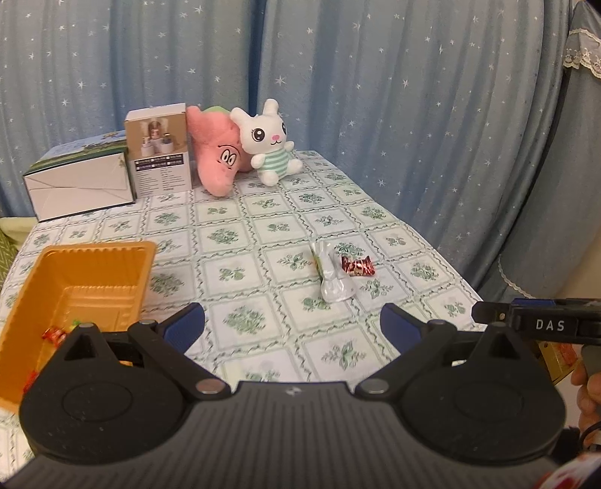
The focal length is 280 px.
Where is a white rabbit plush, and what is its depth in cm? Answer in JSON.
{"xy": [261, 133], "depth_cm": 56.4}
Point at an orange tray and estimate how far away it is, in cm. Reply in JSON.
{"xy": [97, 282], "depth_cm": 35.1}
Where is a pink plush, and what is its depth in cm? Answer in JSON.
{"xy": [220, 153], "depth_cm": 58.0}
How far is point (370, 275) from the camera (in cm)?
42.6
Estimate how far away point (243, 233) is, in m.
0.482
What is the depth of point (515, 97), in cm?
71.5
